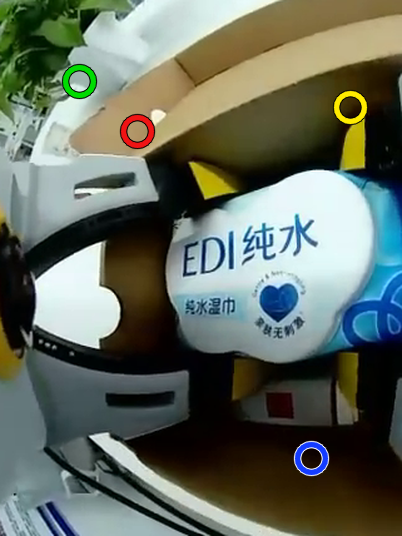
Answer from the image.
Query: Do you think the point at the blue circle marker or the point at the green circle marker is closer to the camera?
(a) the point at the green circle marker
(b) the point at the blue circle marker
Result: (b) the point at the blue circle marker
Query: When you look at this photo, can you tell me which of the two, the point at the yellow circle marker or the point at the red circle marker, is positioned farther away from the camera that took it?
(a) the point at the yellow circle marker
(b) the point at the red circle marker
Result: (b) the point at the red circle marker
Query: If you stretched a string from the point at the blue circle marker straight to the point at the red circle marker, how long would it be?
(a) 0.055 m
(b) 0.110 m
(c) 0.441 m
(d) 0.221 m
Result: (d) 0.221 m
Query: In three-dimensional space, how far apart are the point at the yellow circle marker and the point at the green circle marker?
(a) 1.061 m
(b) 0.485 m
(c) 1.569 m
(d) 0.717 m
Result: (b) 0.485 m
